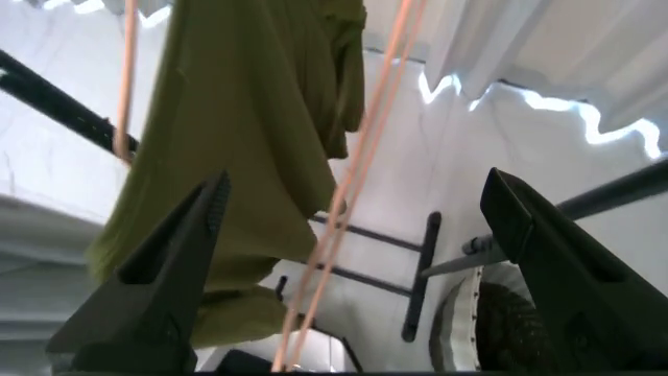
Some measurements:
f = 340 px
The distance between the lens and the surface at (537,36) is 100.0 centimeters.
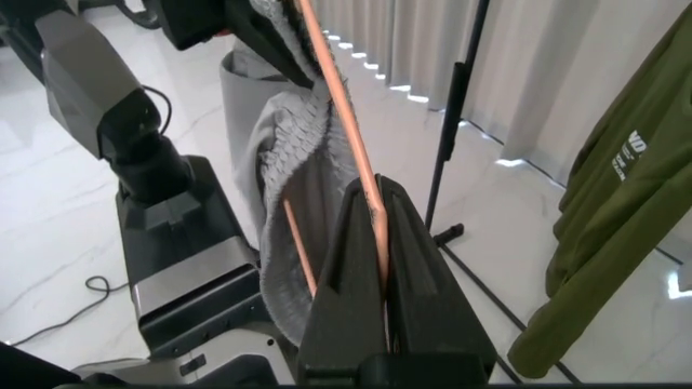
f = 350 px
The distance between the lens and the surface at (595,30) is 122.0 centimeters.
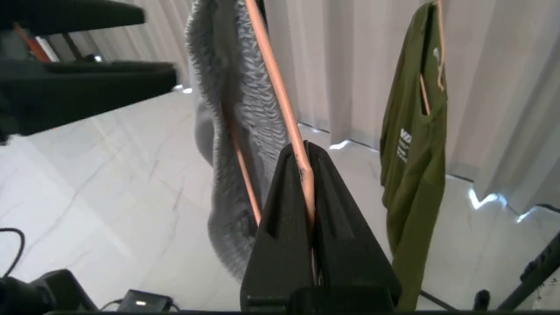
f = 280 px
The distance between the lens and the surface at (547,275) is 59.5 centimeters.
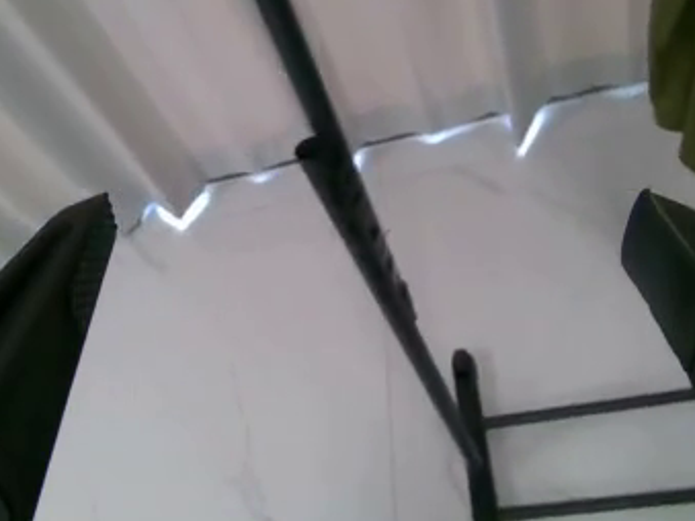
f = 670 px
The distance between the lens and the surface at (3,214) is 159.3 centimeters.
